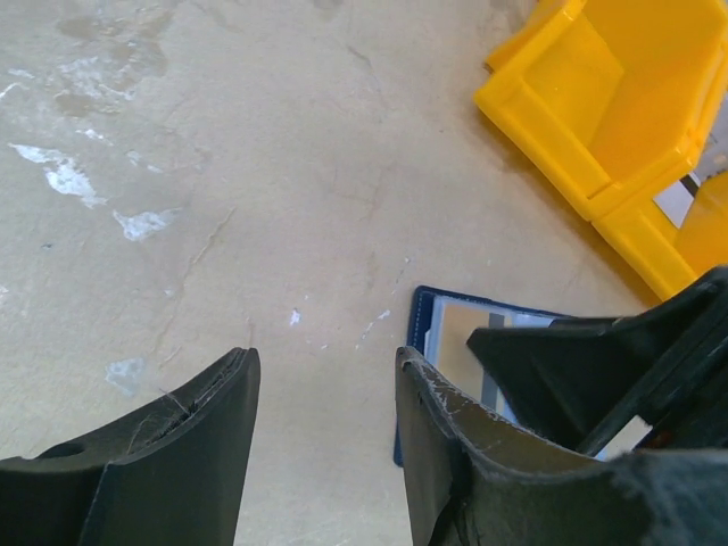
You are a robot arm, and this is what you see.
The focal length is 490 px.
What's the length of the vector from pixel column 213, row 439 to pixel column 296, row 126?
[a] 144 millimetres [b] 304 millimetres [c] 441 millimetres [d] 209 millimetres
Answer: [d] 209 millimetres
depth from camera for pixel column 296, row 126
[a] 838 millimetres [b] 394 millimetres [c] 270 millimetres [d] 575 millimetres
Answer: [c] 270 millimetres
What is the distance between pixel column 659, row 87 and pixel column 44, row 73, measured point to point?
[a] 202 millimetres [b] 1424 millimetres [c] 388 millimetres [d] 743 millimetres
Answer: [c] 388 millimetres
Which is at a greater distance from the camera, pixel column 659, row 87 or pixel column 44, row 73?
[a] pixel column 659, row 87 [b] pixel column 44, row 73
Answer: [a] pixel column 659, row 87
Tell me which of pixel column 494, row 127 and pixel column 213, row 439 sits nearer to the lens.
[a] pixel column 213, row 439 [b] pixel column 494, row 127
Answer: [a] pixel column 213, row 439
